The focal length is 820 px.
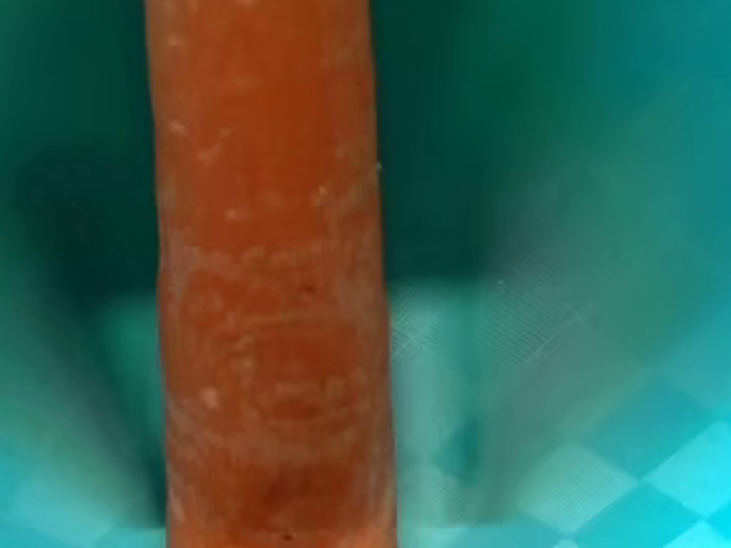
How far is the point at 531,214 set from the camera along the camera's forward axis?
3.21 inches

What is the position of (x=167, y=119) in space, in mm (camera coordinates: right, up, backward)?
(-17, 13, -69)

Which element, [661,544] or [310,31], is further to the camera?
[661,544]

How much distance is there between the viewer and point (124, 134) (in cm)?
7.5

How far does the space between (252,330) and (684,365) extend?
50 mm

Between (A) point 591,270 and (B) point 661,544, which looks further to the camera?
(B) point 661,544

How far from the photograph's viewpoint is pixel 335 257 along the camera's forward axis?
0.072 metres

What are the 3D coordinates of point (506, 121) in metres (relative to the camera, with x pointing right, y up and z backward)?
(0.013, 0.014, -0.077)

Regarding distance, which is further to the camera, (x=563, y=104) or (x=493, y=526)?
(x=493, y=526)

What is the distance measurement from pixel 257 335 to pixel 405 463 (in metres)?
0.034

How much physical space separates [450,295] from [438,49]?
0.99 inches

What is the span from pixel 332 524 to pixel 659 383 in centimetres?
4.1

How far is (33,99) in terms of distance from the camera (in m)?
0.072

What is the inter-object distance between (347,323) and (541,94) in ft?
0.088

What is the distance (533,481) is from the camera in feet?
0.329

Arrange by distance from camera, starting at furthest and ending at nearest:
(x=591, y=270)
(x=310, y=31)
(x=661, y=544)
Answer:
1. (x=661, y=544)
2. (x=591, y=270)
3. (x=310, y=31)

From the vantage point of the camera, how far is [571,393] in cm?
9.3

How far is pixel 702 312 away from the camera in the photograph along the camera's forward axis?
0.089 m

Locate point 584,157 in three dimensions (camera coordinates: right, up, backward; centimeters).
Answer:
(2.0, 1.1, -7.9)

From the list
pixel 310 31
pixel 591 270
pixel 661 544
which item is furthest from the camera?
pixel 661 544

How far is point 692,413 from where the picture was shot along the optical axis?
96 millimetres

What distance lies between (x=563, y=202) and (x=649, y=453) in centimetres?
3.7

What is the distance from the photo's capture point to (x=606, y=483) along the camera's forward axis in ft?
0.332
